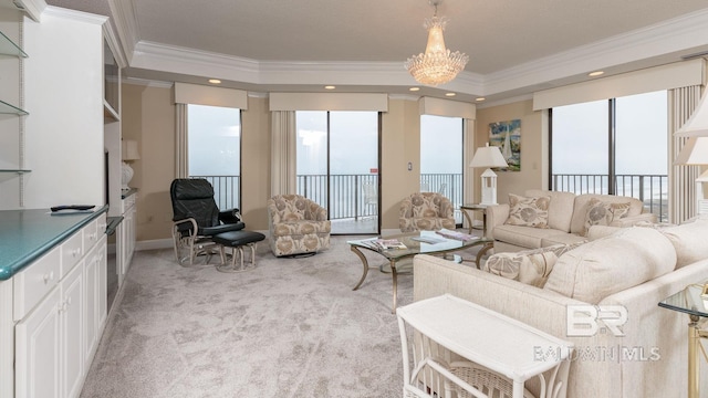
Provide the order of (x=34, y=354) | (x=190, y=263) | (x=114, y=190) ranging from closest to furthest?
1. (x=34, y=354)
2. (x=114, y=190)
3. (x=190, y=263)

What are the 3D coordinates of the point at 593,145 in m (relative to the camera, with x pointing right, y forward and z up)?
(3.78, 5.91, 0.85)

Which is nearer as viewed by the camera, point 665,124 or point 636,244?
point 636,244

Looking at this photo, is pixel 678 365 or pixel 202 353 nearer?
pixel 678 365

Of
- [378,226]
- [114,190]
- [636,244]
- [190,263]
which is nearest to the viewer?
[636,244]

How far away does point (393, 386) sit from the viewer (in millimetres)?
1969

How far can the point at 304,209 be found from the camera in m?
5.45

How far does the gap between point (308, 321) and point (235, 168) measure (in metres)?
4.08

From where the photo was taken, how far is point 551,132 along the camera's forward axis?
634cm

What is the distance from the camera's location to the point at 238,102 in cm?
599

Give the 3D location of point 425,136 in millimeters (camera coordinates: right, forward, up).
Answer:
(1392, 7301, 1219)

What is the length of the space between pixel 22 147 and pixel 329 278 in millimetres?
2729

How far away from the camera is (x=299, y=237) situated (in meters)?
4.87

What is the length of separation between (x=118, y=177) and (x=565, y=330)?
152 inches

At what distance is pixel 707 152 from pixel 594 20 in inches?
95.8

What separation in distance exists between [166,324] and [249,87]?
413cm

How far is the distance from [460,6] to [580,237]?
2726mm

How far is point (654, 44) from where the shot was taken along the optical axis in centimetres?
432

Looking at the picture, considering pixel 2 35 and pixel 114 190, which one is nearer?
pixel 2 35

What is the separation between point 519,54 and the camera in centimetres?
524

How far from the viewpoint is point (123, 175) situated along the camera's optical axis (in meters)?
4.64

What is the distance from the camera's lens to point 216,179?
6227 mm

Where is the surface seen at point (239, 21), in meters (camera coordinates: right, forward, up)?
(-1.25, 4.10, 1.94)
